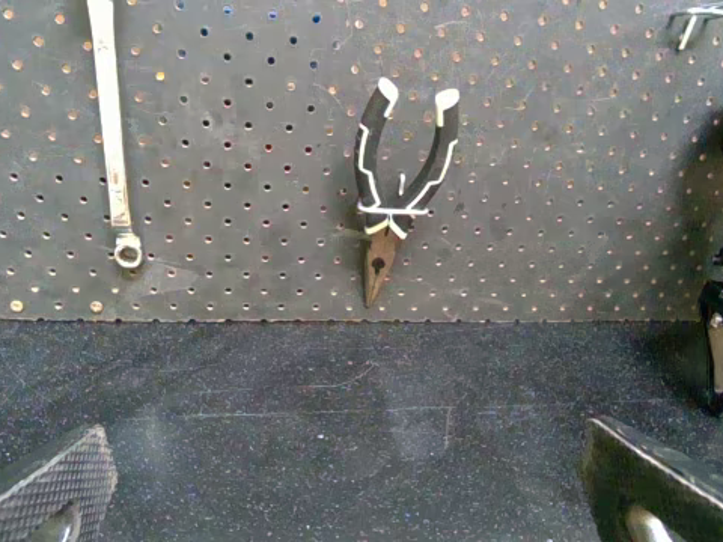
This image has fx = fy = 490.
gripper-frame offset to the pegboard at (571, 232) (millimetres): right by 165 / down by 67 / forward by 291
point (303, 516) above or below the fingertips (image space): below
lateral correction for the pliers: right
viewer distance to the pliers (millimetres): 307
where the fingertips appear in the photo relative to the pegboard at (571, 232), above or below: below
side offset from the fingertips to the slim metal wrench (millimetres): left by 155
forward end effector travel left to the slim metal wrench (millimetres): 222
